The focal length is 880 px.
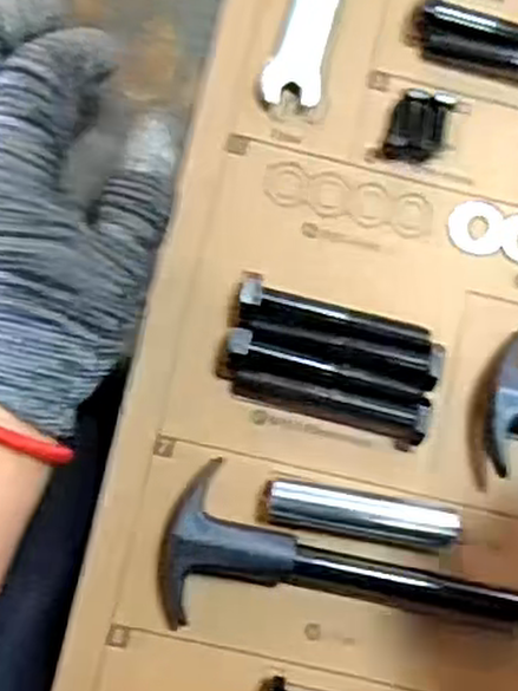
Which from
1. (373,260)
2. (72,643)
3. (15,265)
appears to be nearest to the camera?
(15,265)

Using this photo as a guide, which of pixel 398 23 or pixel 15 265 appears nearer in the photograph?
pixel 15 265

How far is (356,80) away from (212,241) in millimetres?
85

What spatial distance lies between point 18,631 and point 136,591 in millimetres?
80

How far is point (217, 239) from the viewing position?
32.9 centimetres

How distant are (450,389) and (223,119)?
131 mm

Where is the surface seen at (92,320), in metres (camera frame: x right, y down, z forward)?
(-0.052, -0.007, 0.282)

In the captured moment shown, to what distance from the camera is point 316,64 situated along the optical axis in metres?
0.343

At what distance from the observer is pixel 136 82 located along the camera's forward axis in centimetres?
34.7

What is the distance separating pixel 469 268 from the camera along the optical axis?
13.20 inches

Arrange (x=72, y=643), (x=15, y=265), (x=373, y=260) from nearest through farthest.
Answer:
(x=15, y=265)
(x=72, y=643)
(x=373, y=260)

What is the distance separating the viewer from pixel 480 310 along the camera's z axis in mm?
332

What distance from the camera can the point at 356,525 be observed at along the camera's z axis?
309mm

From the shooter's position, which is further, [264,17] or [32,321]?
[264,17]

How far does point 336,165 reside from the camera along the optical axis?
0.338 m

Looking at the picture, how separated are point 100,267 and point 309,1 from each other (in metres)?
0.144

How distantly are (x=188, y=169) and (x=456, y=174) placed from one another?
0.102 m

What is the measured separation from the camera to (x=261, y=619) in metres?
0.309

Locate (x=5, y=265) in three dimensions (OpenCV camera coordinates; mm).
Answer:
(-76, -24, 270)

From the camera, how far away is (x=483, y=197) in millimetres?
338

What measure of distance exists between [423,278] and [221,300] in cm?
7.7

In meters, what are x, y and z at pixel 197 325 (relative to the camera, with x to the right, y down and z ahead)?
(-0.022, -0.007, 0.325)

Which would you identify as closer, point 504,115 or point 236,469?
point 236,469
